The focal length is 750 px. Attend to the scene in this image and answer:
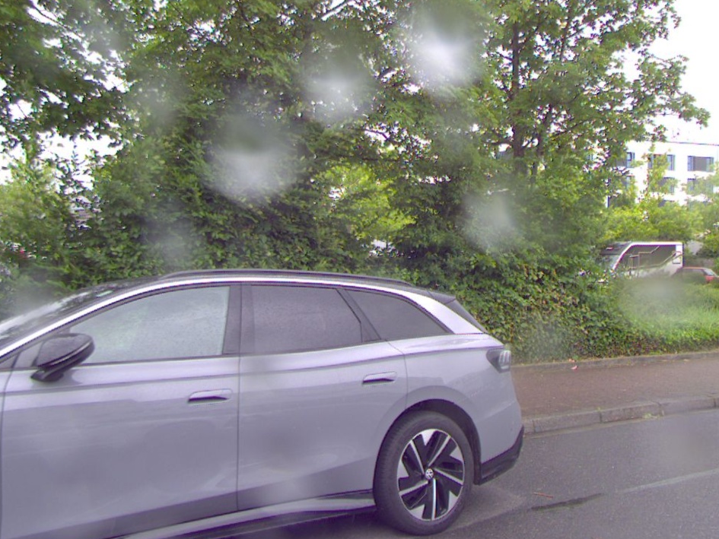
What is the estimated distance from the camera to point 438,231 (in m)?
11.1

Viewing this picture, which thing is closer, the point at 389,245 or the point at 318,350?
the point at 318,350

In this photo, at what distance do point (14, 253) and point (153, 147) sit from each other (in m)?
2.05

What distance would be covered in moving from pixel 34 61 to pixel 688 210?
137 ft

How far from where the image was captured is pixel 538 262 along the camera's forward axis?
38.6ft

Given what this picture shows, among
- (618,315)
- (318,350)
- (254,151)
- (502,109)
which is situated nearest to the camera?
(318,350)

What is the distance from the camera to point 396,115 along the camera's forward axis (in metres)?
9.24

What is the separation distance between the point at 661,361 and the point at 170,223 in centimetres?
766

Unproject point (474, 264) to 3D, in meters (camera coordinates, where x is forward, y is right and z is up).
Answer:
(11.14, 1.68, 0.08)

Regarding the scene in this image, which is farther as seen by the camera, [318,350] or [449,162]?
[449,162]

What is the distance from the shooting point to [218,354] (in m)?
3.88

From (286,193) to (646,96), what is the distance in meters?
7.14

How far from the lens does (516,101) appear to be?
13.3 m

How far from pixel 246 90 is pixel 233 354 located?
235 inches

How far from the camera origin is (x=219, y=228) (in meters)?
8.65

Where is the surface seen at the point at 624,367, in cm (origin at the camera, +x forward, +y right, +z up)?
(1097, 378, -135)

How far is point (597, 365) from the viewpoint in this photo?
11.1 metres

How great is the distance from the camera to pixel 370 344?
448 cm

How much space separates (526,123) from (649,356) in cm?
427

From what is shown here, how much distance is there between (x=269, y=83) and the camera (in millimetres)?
9503

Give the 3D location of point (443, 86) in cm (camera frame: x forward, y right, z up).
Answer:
(955, 106, 224)

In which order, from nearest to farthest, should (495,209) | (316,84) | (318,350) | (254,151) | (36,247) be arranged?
(318,350) → (36,247) → (254,151) → (316,84) → (495,209)

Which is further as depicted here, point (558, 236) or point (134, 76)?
point (558, 236)
